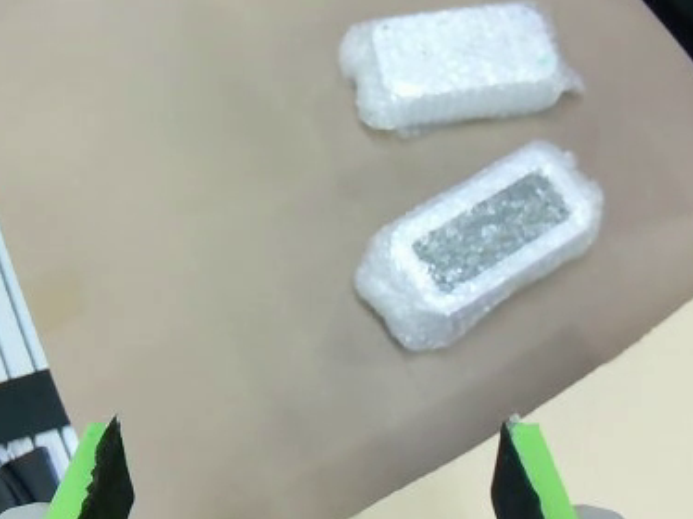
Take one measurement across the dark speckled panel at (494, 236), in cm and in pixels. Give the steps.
Actual span ≈ 3.9 cm
Endpoints: (476, 205), (507, 256)
Span in the image = √((507 - 476)² + (256 - 205)²) = 60 px
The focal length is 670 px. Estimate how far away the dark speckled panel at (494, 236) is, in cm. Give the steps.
Distance = focal length × actual span / span in the image = 670 × 3.9 / 60 = 43.5 cm
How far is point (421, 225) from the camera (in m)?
0.43
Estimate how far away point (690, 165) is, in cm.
47.4
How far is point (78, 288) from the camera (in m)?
0.50
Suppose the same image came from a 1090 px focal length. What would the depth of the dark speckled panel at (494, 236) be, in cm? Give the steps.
Distance = focal length × actual span / span in the image = 1090 × 3.9 / 60 = 70.8 cm
